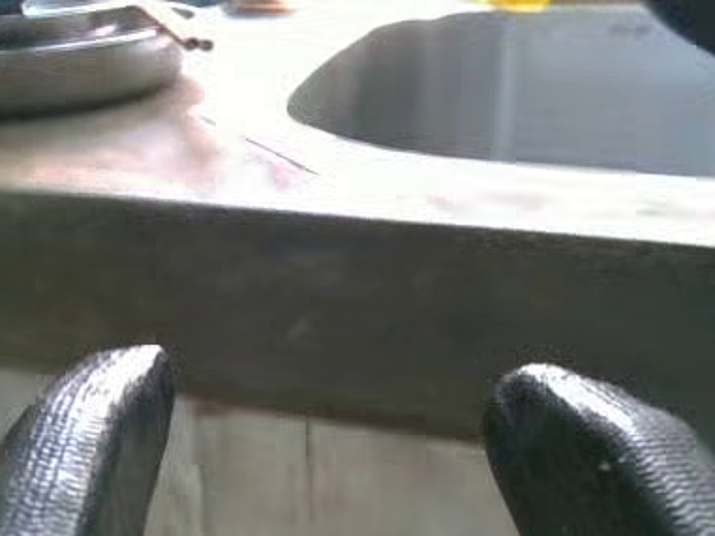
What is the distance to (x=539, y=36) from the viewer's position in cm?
67.3

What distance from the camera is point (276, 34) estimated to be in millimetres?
570

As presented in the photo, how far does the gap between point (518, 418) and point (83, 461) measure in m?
0.055

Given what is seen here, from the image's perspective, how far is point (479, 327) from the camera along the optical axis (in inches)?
9.73

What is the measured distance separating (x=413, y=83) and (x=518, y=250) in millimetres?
438

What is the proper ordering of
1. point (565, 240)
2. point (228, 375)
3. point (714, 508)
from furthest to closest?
point (228, 375) → point (565, 240) → point (714, 508)

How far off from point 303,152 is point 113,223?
79 millimetres

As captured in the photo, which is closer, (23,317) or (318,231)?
(318,231)

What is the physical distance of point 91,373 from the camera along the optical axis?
0.273ft

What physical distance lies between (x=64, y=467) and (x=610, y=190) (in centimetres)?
23.2

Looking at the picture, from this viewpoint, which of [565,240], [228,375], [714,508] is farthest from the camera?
[228,375]

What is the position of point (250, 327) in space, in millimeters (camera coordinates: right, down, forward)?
(-38, 21, 267)

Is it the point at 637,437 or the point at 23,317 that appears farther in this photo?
the point at 23,317

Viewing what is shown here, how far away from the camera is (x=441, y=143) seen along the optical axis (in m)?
0.683

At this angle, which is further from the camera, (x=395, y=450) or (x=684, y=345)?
(x=395, y=450)

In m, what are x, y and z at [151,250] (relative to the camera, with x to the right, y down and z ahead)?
(-0.072, -0.006, 0.262)

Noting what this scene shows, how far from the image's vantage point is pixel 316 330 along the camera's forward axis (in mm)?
262

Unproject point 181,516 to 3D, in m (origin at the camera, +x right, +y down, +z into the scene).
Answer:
(-0.082, 0.116, 0.348)

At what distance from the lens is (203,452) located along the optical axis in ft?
1.067

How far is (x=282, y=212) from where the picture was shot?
247mm

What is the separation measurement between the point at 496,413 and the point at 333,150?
207 mm

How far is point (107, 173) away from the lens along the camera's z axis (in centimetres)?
28.0

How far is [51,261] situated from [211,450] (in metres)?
0.108
